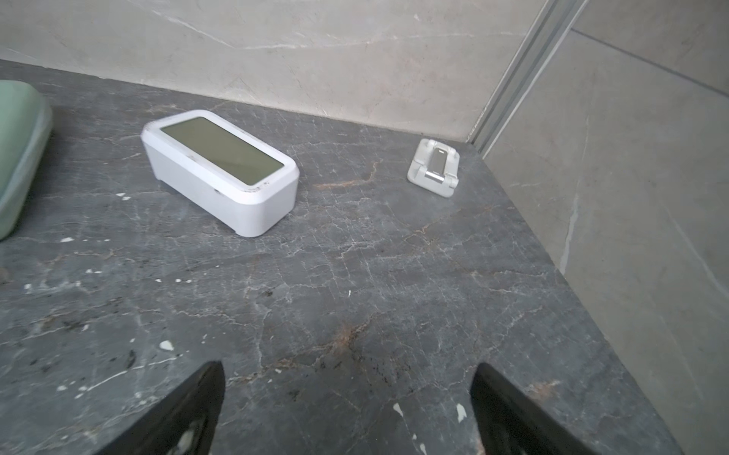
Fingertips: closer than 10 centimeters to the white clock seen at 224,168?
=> no
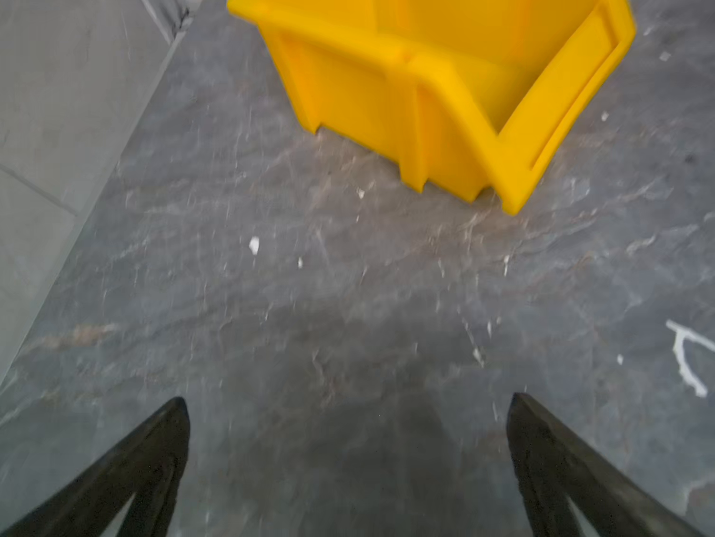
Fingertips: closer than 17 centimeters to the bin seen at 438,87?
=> yes
